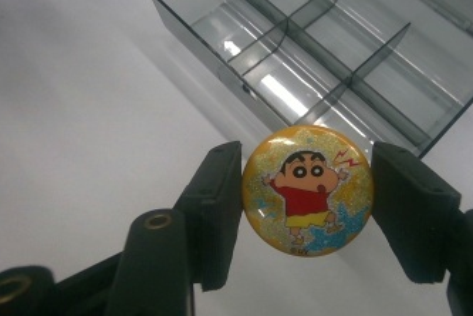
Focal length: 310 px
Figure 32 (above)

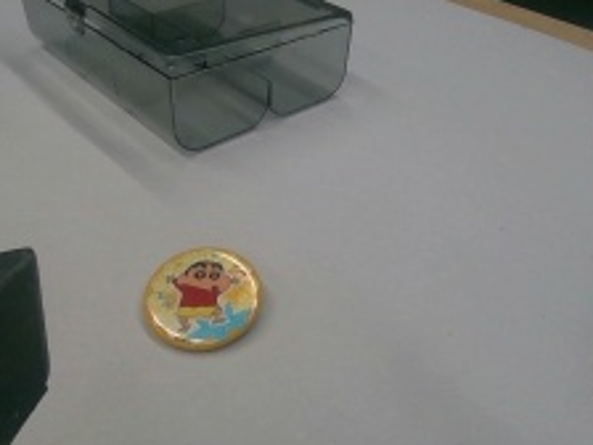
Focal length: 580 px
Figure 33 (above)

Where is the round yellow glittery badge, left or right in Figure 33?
left

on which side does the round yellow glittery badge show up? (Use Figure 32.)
right

